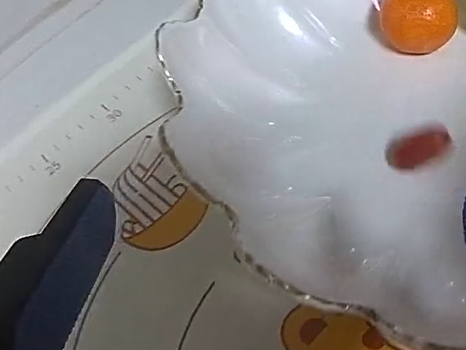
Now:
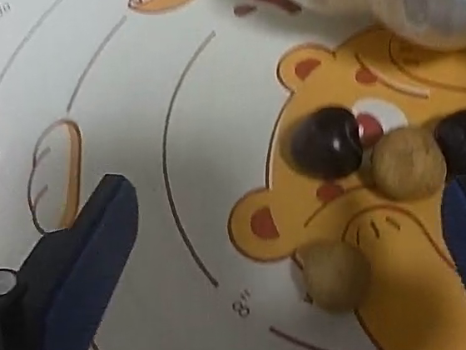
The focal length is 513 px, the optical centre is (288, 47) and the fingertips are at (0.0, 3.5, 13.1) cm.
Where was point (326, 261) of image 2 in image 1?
out of view
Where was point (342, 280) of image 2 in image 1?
out of view
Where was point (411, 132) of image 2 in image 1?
out of view
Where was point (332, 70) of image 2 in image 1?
[338, 333]
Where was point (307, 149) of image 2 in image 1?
out of view
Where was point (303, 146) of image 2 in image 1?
out of view
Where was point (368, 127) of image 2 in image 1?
out of view
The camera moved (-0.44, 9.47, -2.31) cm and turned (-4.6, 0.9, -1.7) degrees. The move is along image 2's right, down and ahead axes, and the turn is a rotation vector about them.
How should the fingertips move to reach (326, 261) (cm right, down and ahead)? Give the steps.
Match in image 1: out of view, so can't triangulate
Depth ~ 14.9 cm
Right of the camera ~ 1.2 cm
Down from the camera ~ 6.6 cm
Offset = (right, down, depth) - fingertips = (1.2, 6.6, 14.9) - (0.0, 3.5, 13.1) = (1.2, 3.1, 1.8) cm
If I closed now, would that point be between the fingertips? no
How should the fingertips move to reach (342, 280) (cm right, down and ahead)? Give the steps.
Match in image 1: out of view, so can't triangulate
Depth ~ 14.6 cm
Right of the camera ~ 1.7 cm
Down from the camera ~ 7.2 cm
Offset = (right, down, depth) - fingertips = (1.7, 7.2, 14.6) - (0.0, 3.5, 13.1) = (1.7, 3.7, 1.5) cm
If I closed now, would that point be between the fingertips? no
